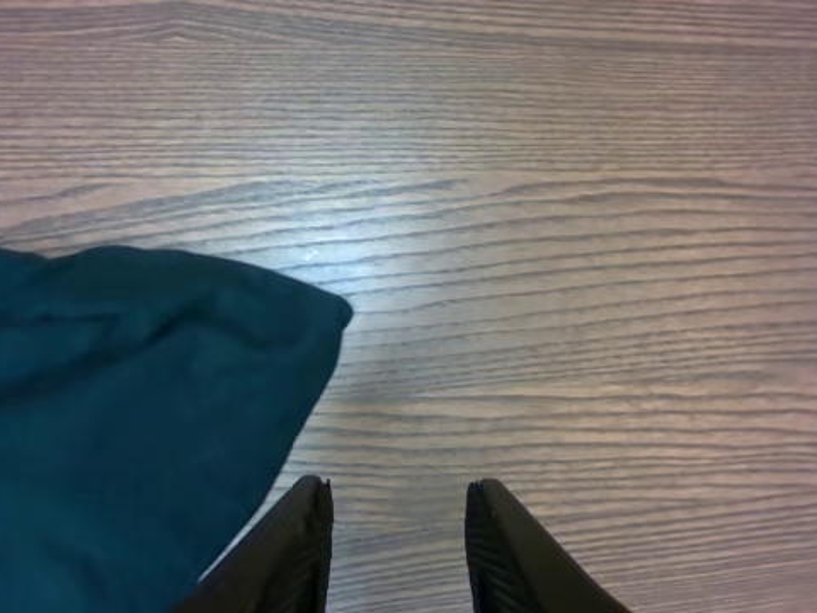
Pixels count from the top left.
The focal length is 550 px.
Q1. Distance the end effector must still advance to come level with the cloth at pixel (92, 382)?
A1. The cloth: 16.5cm.

Q2. Exercise: find the lateral displacement from the fingertips to the cloth.
A2. Just about 15.6cm left.

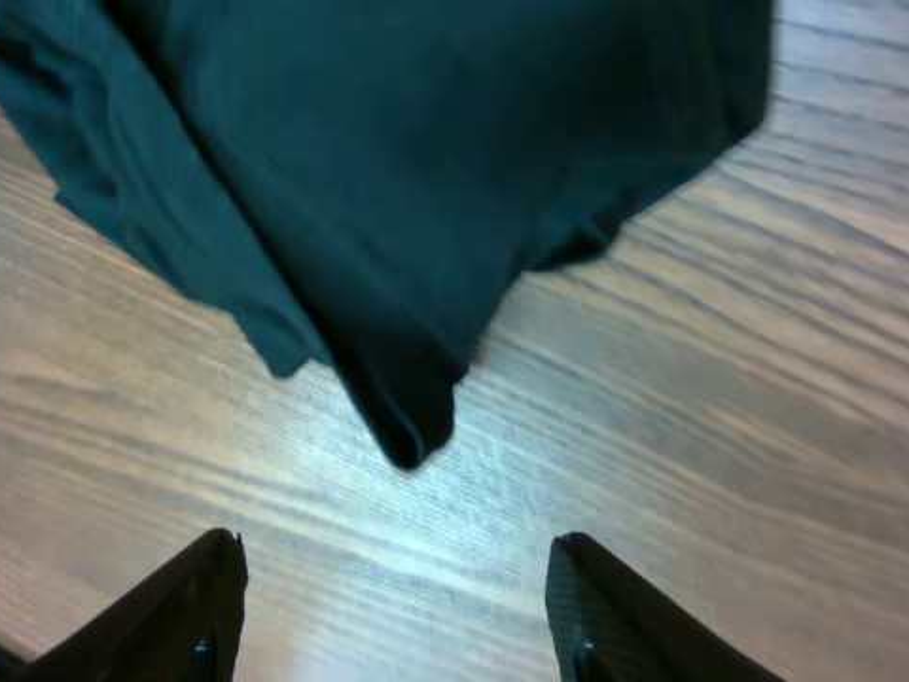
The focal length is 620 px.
Q3. Distance the end effector must still advance to come level with the black garment at pixel (343, 158)?
A3. The black garment at pixel (343, 158): 13.1cm.

Q4. Exercise: find the lateral displacement from the fingertips to the black garment at pixel (343, 158).
A4. Just about 1.7cm left.

